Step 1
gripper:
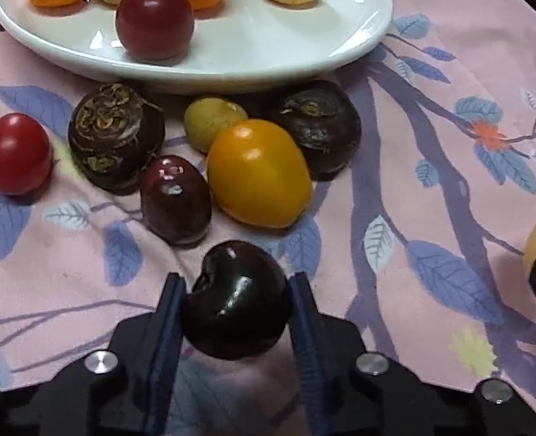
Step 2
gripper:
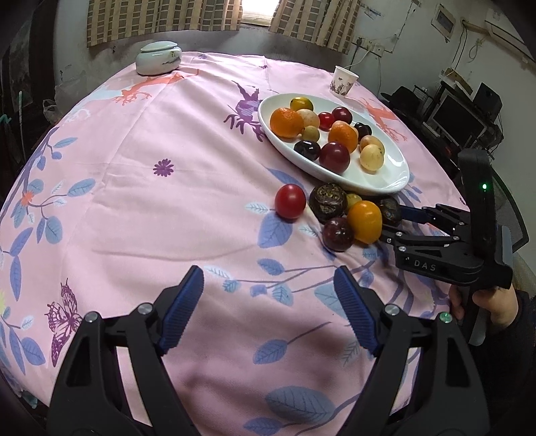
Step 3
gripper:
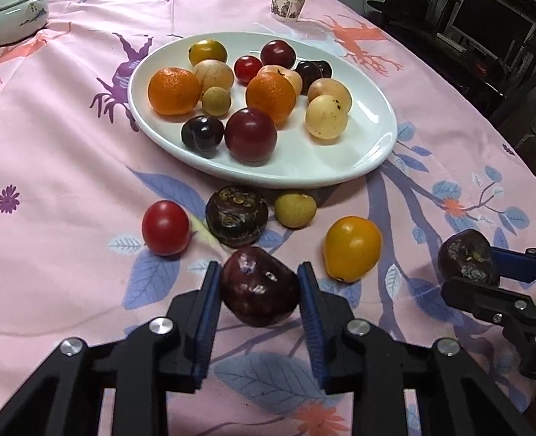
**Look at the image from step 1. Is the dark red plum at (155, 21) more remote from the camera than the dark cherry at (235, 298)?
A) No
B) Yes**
B) Yes

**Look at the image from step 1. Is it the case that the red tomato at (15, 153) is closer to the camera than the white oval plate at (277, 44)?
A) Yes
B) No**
A) Yes

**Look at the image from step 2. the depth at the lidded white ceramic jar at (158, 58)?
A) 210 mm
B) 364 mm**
B) 364 mm

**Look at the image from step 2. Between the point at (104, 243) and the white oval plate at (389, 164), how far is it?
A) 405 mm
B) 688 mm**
A) 405 mm

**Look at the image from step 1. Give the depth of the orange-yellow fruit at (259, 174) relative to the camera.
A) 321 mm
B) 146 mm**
B) 146 mm

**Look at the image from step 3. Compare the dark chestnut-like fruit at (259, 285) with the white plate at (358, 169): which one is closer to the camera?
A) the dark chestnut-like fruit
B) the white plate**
A) the dark chestnut-like fruit

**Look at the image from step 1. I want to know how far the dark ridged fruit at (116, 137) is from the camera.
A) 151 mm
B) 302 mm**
A) 151 mm

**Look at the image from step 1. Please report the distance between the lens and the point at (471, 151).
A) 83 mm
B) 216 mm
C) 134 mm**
B) 216 mm

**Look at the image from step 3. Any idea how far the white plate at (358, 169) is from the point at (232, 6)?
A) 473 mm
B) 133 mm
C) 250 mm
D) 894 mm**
A) 473 mm

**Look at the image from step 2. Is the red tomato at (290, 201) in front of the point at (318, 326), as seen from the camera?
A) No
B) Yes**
A) No

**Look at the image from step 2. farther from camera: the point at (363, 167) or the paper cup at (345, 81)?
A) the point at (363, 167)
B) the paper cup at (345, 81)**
B) the paper cup at (345, 81)

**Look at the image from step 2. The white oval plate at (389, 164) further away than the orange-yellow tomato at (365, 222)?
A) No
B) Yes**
B) Yes

